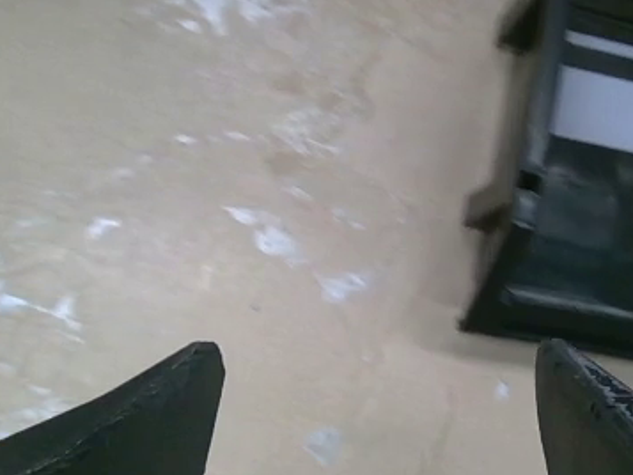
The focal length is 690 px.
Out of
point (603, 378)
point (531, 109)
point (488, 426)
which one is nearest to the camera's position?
point (603, 378)

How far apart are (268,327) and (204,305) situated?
0.095 feet

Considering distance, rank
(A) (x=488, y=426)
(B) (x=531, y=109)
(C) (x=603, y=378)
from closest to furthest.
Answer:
(C) (x=603, y=378) < (B) (x=531, y=109) < (A) (x=488, y=426)

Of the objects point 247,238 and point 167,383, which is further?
point 247,238

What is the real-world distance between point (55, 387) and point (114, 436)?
224 mm

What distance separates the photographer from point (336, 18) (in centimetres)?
32.6

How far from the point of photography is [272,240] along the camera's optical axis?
0.313 metres

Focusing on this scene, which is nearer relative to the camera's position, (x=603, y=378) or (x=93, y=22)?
(x=603, y=378)

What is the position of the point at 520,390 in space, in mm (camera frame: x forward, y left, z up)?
(310, -94, -71)

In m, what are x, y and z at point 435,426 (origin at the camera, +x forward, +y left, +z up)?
(0.307, -0.054, -0.085)

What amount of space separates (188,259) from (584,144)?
193 millimetres

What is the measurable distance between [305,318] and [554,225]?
0.124 m

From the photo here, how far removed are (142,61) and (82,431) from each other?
0.251 metres

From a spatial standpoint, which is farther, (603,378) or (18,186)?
(18,186)

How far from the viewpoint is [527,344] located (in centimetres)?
31.2

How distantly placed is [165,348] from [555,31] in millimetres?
205

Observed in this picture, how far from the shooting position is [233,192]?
0.315 meters

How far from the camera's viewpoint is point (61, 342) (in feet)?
1.001

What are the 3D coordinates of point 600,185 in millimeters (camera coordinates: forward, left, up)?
(320, -137, 25)

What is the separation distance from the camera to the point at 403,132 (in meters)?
0.321

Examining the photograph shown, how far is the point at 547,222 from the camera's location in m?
0.317

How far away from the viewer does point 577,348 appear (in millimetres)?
283

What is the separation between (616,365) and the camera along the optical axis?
31.3 centimetres
